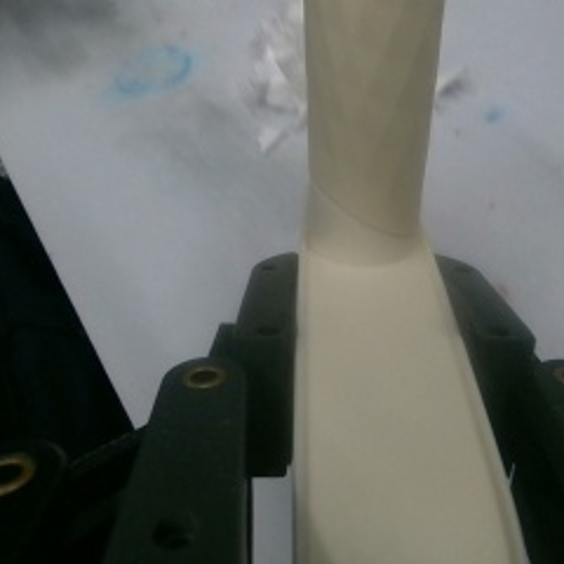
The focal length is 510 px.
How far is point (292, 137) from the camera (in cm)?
27.3
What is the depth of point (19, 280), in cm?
29.7
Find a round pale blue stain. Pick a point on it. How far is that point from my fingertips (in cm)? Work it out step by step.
Where the fingertips would meet: pixel (358, 321), depth ~ 11.2 cm
Round pale blue stain: pixel (156, 69), depth ~ 32.0 cm
Forward = object depth - fingertip depth = 32.0 - 11.2 = 20.8 cm
Right of the fingertips ~ -11.0 cm
Down from the fingertips ~ -14.3 cm
Straight-line distance = sqrt(forward**2 + right**2 + down**2) = sqrt(20.8**2 + (-11.0)**2 + (-14.3)**2) = 27.5 cm
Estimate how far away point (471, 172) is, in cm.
24.8
